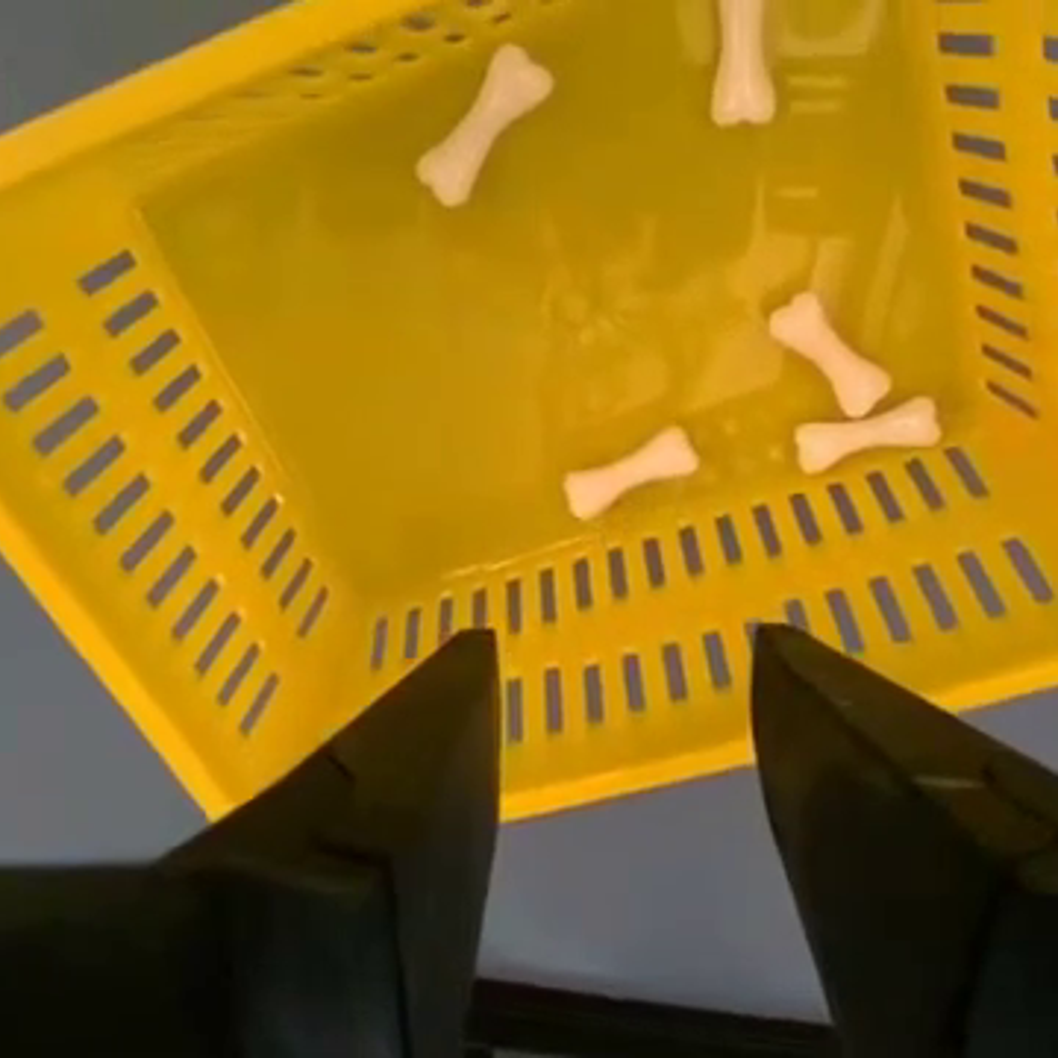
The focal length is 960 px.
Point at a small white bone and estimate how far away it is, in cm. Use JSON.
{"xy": [518, 83], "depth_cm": 14.2}
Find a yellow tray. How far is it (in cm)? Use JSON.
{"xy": [251, 377], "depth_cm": 17.1}
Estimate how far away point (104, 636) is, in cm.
13.5
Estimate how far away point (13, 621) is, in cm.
20.2
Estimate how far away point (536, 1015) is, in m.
0.257
